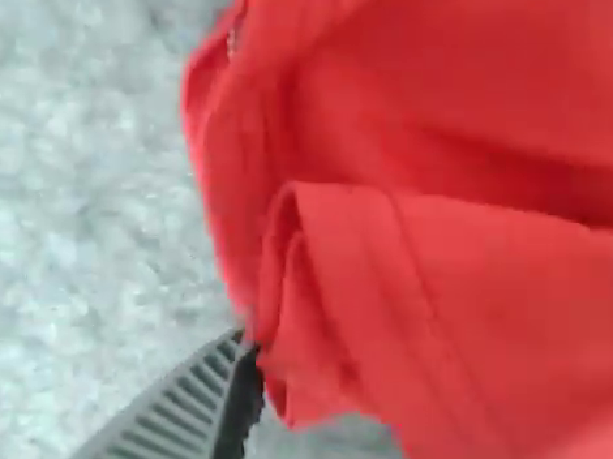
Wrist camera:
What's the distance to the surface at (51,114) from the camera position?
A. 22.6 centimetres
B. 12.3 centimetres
B

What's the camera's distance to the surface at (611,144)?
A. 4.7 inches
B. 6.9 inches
A

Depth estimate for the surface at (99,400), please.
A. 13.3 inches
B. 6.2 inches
B

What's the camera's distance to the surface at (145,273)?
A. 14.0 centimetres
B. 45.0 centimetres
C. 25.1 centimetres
A

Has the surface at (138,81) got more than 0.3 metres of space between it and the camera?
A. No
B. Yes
A

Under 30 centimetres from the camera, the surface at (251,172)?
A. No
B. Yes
B

